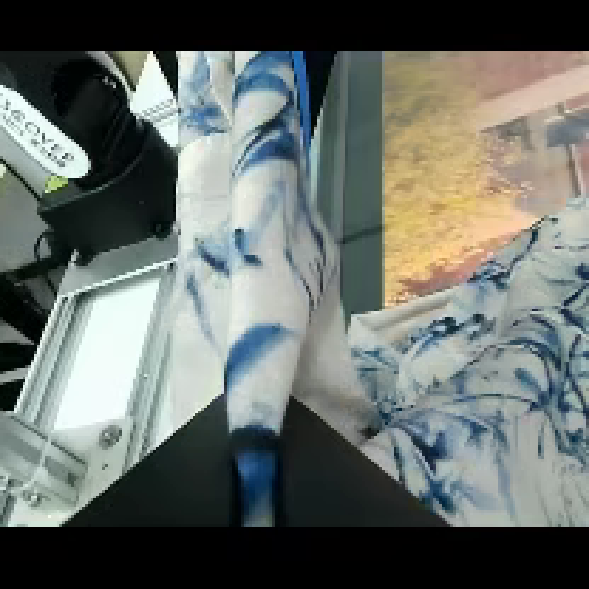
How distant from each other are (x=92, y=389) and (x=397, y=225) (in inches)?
11.91

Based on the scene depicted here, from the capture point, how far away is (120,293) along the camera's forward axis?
0.643 m

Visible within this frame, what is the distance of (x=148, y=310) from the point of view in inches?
23.70

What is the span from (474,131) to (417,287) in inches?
6.18

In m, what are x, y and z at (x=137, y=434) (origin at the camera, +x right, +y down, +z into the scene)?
(-0.125, 0.112, 0.507)

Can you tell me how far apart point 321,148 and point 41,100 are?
0.853 ft

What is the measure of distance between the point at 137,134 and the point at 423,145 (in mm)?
249

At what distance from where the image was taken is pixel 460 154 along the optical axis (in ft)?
1.759

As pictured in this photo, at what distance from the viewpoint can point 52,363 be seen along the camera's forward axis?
60.8 cm

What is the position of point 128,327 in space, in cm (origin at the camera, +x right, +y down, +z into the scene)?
(-15.5, 3.0, 60.1)

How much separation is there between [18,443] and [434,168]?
38.2 cm

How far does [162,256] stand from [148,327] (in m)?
0.073

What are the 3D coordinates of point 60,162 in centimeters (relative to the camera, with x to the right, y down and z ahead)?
(-19.8, -11.2, 54.7)

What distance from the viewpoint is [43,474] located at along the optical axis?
0.452 m

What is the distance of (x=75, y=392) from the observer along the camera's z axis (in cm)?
58.3

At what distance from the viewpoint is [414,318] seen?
18.18 inches

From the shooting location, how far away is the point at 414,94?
616 mm

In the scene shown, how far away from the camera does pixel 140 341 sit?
57.9 centimetres
